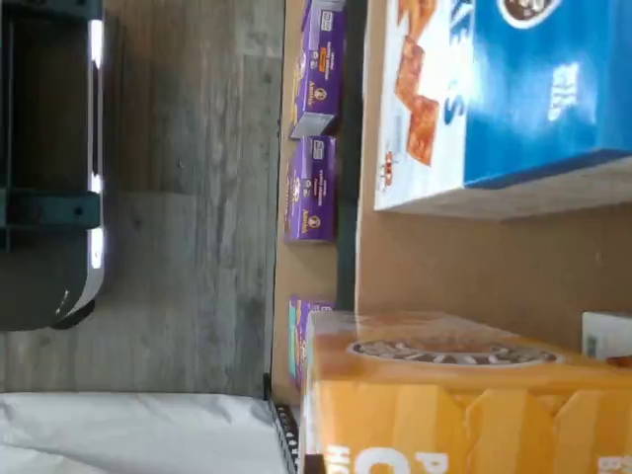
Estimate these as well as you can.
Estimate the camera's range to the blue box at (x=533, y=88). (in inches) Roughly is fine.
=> 7
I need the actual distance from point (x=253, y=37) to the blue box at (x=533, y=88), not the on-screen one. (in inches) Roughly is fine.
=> 38
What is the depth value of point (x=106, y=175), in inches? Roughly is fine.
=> 40
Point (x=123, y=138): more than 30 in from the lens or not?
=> yes
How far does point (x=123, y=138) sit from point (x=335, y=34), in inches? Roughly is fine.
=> 17
